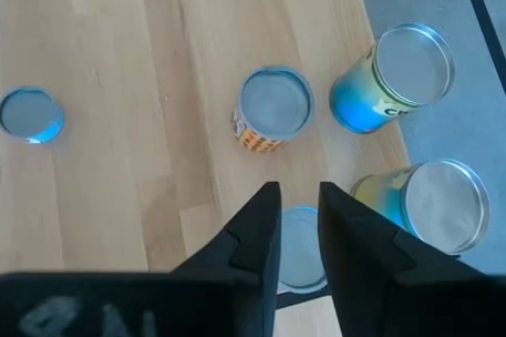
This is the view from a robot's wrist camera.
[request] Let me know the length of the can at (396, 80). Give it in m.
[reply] Approximately 0.113 metres
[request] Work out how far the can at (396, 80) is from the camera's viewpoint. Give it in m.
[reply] Approximately 0.271 metres
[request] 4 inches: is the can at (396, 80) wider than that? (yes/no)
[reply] No
